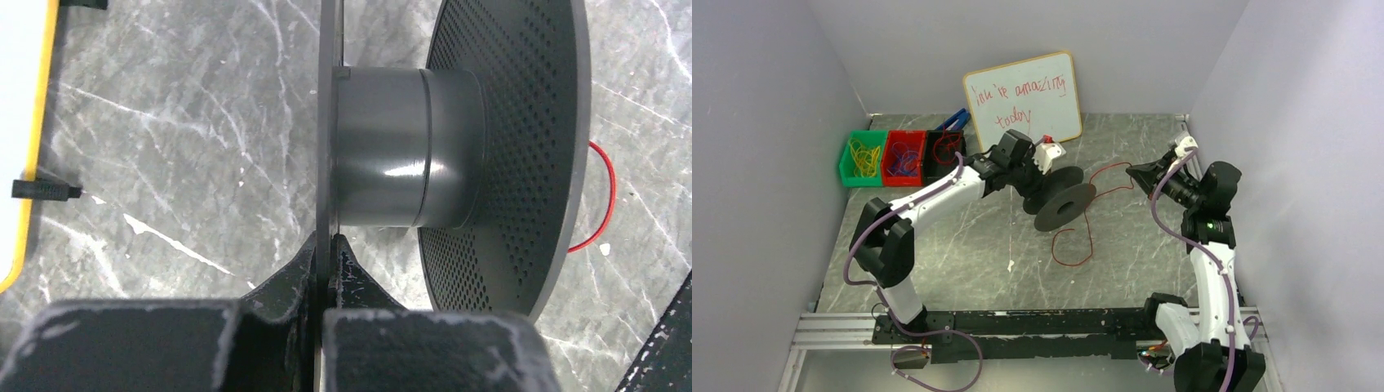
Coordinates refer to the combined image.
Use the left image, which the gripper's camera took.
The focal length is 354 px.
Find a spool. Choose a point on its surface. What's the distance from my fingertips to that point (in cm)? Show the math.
Where the fingertips would meet: at (330, 240), depth ≈ 14.9 cm
Spool: at (384, 147), depth ≈ 13.8 cm
Forward = object depth - fingertip depth = 13.8 - 14.9 = -1.1 cm
Right of the fingertips ≈ 2.1 cm
Down from the fingertips ≈ -3.7 cm
Distance = √(forward² + right² + down²) = √((-1.1)² + 2.1² + (-3.7)²) = 4.4 cm
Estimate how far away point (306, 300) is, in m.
0.08
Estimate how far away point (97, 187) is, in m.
0.28
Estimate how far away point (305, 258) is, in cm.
10.9
